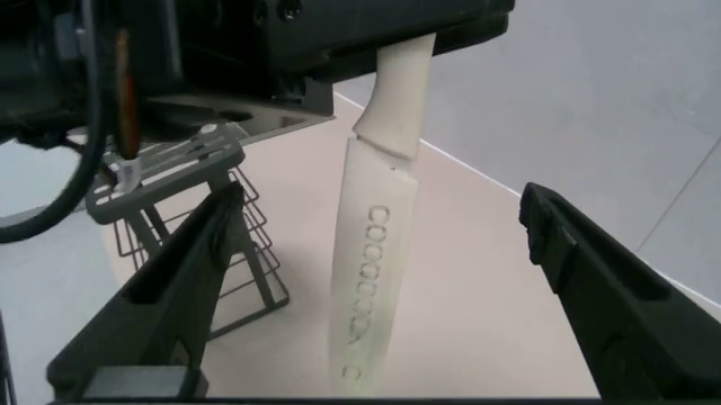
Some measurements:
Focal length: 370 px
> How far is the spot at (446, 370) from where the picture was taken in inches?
15
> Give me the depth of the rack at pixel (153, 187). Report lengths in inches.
11
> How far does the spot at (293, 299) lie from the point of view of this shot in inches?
17
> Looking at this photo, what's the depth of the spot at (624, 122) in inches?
19
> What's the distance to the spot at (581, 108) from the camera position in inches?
20
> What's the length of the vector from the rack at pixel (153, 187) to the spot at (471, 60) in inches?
22
